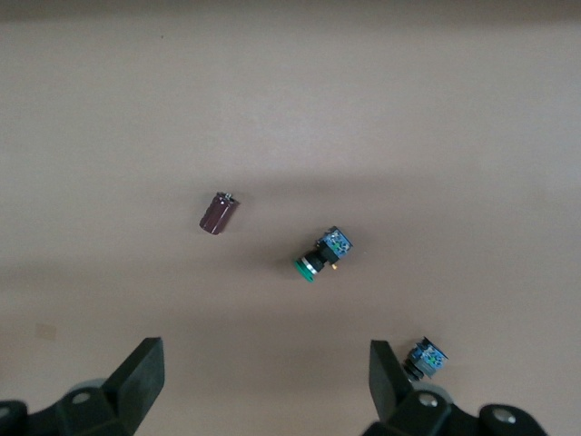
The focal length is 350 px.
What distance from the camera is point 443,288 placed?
50.8 centimetres

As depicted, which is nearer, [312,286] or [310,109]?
[310,109]

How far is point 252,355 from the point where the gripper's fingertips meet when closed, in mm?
392

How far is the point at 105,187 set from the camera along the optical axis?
479 mm

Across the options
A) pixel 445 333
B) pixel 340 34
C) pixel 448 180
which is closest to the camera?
pixel 340 34

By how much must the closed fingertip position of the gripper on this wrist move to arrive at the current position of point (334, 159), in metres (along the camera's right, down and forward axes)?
(0.067, -0.141, 0.311)

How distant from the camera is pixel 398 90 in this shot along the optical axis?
0.46 m

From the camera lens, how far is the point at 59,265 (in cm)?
49.8

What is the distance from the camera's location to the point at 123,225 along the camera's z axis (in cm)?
48.8

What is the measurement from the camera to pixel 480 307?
1.687 ft

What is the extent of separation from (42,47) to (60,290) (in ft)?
1.08

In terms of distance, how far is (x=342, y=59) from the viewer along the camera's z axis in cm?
45.3

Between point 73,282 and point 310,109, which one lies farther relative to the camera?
point 73,282

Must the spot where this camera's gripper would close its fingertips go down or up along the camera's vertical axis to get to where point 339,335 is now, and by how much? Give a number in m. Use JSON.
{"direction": "down", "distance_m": 0.112}

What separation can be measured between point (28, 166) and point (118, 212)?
0.13 metres

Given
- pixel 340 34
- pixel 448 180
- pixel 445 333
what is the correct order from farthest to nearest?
pixel 445 333
pixel 448 180
pixel 340 34

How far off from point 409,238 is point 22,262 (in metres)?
0.55

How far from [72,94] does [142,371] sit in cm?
46.1

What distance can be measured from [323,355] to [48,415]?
462mm

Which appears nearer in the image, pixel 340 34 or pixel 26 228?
pixel 340 34

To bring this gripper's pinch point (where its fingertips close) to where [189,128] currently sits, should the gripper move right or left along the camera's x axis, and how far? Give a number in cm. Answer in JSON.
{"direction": "left", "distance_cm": 12.7}

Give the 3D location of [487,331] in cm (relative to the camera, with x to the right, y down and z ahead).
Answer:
(29.0, 16.8, 52.1)

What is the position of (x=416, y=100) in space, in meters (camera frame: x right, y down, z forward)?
(0.163, -0.157, 0.462)

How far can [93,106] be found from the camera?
461mm

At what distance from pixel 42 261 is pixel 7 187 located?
11.0 cm

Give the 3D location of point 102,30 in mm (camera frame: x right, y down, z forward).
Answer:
(-244, -242, 445)

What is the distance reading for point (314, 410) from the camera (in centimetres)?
54.2
